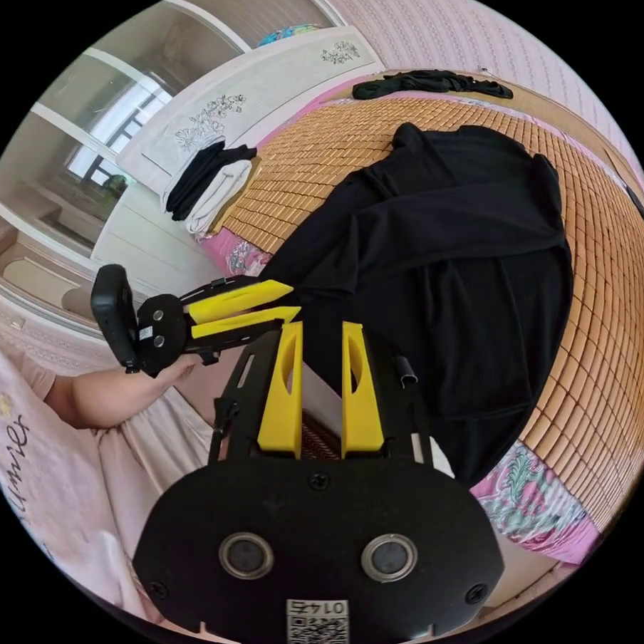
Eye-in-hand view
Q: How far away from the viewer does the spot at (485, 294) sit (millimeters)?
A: 174
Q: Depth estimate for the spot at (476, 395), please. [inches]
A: 6.0
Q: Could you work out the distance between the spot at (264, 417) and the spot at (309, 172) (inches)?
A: 21.0
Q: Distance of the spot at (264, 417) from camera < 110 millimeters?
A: yes
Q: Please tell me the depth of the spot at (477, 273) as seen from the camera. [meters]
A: 0.183
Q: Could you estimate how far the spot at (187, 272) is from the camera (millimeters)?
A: 1048
